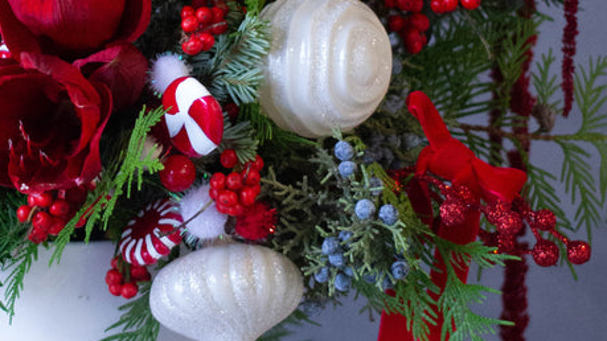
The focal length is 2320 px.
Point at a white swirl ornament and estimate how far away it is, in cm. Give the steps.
Pixel: (226, 295)
Endpoints: (152, 305), (303, 286)
Apparent size = √((303 − 152)² + (305 − 286)²) = 152 px
Physical size ≈ 6.8 cm
Distance = focal length × physical size ÷ apparent size = 2320 × 6.8 ÷ 152 = 103.8 cm
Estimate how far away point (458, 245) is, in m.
1.056
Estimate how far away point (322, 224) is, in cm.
106.3
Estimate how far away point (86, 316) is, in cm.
109.2
